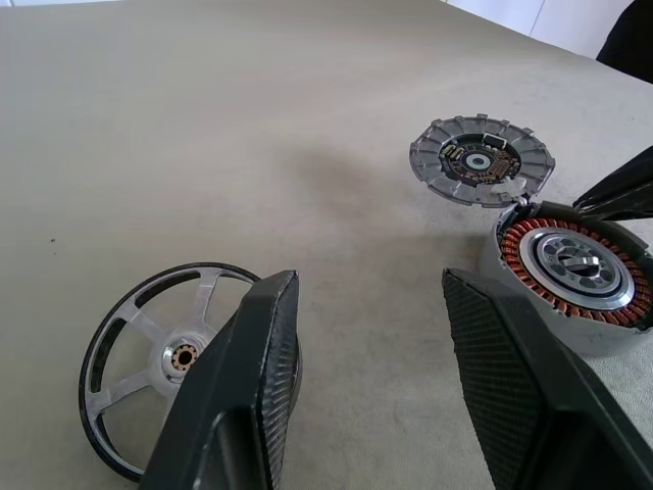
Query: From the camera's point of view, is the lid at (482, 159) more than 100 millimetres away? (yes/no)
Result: Yes
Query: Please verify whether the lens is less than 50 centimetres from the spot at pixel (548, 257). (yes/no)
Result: Yes
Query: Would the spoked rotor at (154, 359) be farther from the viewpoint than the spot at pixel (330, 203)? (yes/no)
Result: No
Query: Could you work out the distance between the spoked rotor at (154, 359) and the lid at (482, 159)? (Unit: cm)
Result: 22.7
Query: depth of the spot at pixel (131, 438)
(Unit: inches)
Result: 5.9
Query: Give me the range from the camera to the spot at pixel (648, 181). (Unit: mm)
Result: 185
